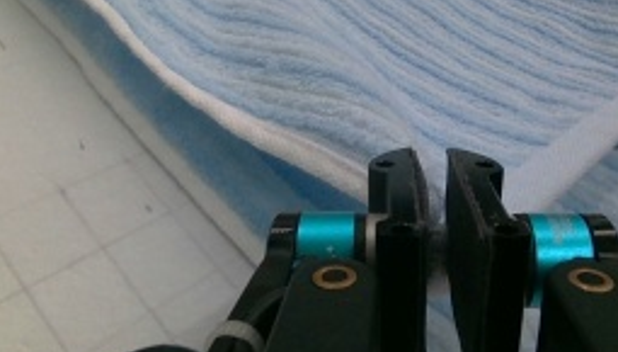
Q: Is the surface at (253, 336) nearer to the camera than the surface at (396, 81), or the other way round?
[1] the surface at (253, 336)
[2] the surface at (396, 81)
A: 1
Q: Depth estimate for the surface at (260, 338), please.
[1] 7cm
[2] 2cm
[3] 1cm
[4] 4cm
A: 1
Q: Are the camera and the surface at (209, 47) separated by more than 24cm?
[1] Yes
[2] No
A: 2
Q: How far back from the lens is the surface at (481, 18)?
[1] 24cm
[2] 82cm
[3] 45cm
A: 1
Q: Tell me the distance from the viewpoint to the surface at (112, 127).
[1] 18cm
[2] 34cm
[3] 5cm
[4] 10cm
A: 1
